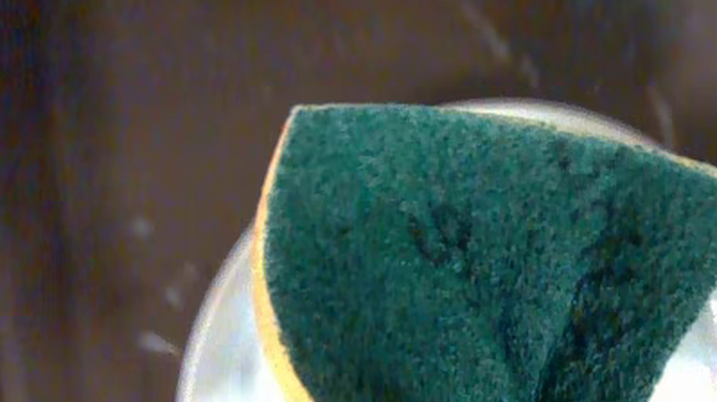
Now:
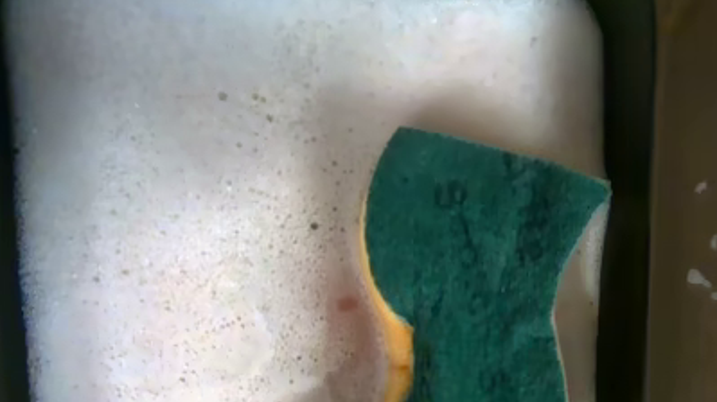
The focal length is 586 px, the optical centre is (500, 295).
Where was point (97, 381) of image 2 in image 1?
out of view
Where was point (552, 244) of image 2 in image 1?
moved
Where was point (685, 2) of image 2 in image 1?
[100, 8]
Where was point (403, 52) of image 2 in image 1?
out of view
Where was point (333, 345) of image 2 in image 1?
out of view
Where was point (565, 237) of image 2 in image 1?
moved
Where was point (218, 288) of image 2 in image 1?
out of view
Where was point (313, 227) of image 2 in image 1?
out of view
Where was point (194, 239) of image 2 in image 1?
out of view
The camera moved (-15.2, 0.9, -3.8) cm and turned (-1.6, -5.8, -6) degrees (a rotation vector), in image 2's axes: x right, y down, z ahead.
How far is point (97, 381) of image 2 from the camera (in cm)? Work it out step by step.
Same point in image 1: out of view, so can't triangulate
Depth ≈ 18.0 cm
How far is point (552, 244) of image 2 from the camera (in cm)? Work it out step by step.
Same point in image 1: it moved, so can't triangulate
Depth ≈ 17.4 cm
